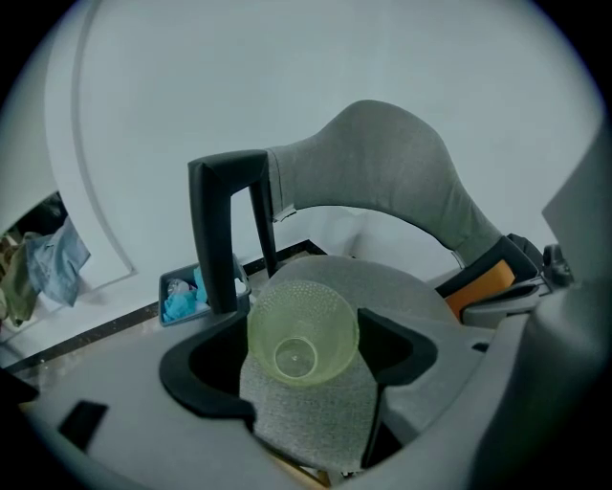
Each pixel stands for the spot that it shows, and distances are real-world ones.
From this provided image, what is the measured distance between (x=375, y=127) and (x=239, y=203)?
0.47 m

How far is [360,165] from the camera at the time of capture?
0.952 feet

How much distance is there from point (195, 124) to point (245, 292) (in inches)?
19.11

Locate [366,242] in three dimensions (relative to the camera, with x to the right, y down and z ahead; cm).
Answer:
(33.3, 0.3, 75.7)

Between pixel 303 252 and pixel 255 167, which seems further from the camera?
pixel 303 252

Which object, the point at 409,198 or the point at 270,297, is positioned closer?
the point at 270,297

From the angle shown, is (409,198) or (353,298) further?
(409,198)

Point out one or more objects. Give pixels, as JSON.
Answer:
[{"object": "pale green see-through cup", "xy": [303, 330]}]

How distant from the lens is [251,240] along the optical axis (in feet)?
1.95

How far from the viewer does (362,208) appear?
1.156 feet

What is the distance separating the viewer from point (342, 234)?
72.4cm

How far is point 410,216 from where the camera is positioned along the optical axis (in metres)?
0.33

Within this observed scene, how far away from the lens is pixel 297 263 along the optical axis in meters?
0.29

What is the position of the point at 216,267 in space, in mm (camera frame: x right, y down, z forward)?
(-84, 24, 122)

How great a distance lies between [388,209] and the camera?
0.34 m

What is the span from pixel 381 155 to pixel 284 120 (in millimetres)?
361

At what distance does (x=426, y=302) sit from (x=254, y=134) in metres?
0.65

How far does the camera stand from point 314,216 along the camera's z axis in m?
0.83
